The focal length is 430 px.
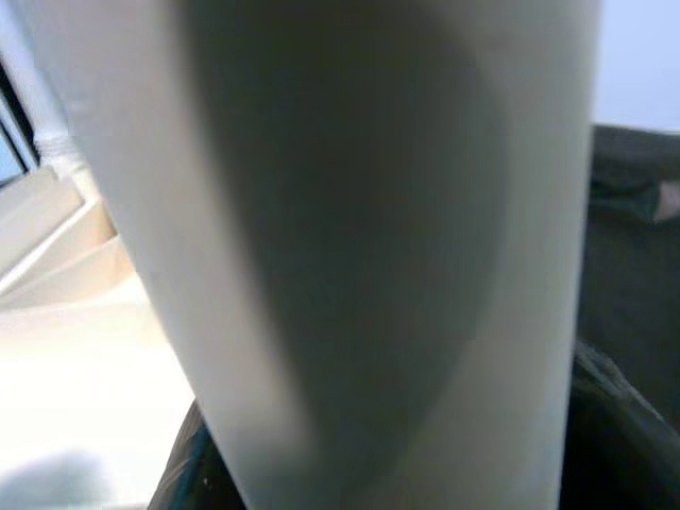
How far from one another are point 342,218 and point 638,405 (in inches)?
2.01

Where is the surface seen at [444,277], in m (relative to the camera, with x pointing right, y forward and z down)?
(0.013, 0.052, 0.003)

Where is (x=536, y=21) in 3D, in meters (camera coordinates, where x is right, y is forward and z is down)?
(0.024, 0.052, -0.028)

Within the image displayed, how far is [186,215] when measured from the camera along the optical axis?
2.11 inches

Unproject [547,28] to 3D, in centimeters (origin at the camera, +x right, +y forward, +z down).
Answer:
(2.6, 5.4, -2.8)

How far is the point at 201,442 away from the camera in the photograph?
6.5 centimetres

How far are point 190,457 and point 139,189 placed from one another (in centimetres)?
3.9

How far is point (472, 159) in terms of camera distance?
5.0 cm

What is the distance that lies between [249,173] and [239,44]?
0.044ft

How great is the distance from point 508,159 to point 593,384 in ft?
0.125

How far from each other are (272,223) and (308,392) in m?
0.023

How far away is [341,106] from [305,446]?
45mm

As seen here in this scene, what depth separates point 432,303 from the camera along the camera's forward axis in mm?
53

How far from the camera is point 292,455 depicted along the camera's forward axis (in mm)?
61

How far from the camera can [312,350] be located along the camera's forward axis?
0.178ft

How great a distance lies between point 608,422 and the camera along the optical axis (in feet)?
0.201

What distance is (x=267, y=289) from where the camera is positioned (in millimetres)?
53

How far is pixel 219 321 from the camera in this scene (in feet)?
0.189
